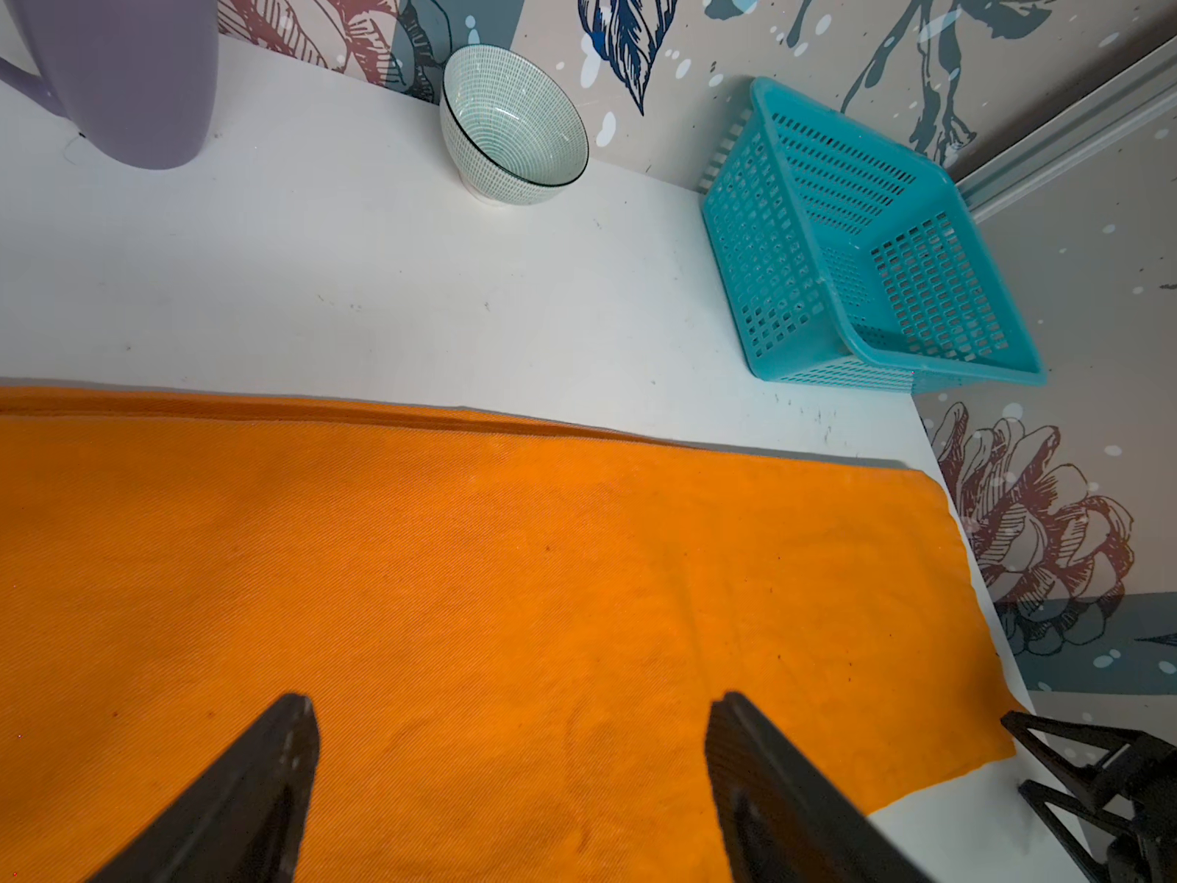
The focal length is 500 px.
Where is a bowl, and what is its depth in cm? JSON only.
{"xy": [516, 129], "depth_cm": 38.0}
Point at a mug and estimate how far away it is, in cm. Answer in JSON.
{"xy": [126, 76], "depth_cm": 22.0}
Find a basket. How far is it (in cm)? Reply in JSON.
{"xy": [852, 267], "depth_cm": 60.4}
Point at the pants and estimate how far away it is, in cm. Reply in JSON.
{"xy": [355, 611], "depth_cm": 23.3}
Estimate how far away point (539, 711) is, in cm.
25.6
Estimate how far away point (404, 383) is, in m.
0.30
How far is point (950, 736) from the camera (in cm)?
41.6
